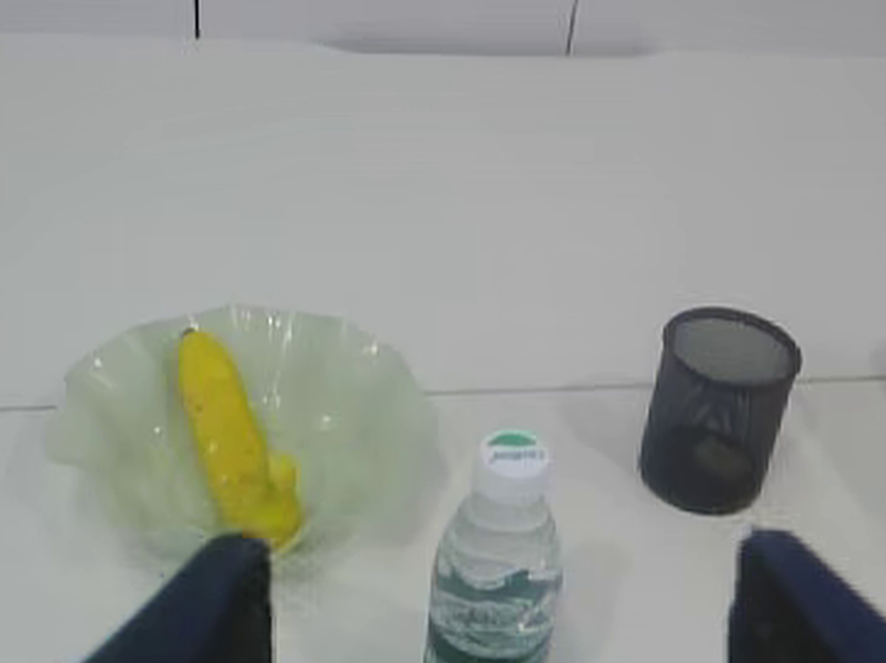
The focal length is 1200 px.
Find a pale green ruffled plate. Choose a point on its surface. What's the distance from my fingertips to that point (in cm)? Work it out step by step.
Where the fingertips would meet: pixel (501, 619), depth ≈ 12.0 cm
Pale green ruffled plate: pixel (338, 402), depth ≈ 77.4 cm
Forward = object depth - fingertip depth = 77.4 - 12.0 = 65.4 cm
Right of the fingertips ≈ -9.3 cm
Down from the fingertips ≈ 3.2 cm
Straight-line distance = √(forward² + right² + down²) = √(65.4² + (-9.3)² + 3.2²) = 66.1 cm
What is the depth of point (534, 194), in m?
1.073
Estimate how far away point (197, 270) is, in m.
0.917
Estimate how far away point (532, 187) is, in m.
1.085
